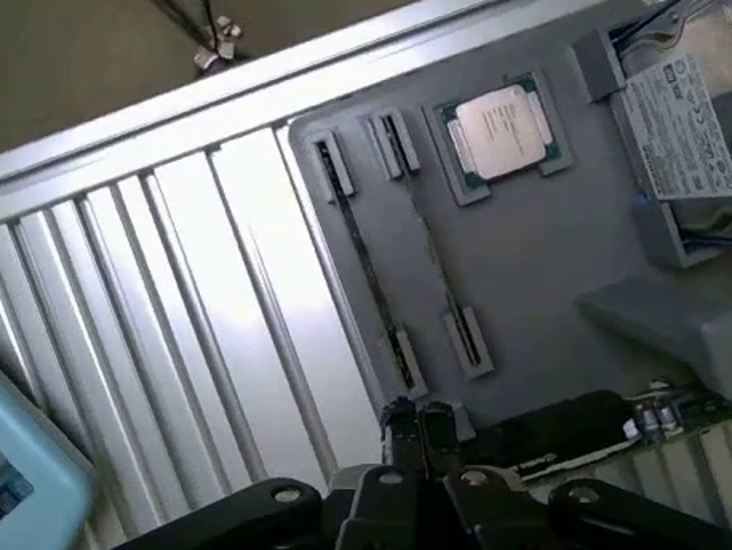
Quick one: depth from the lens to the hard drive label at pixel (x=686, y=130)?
0.265 m
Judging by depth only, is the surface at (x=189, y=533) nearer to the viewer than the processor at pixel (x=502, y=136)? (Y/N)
Y
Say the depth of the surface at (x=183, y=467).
0.357 m
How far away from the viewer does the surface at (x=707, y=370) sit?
0.214 m
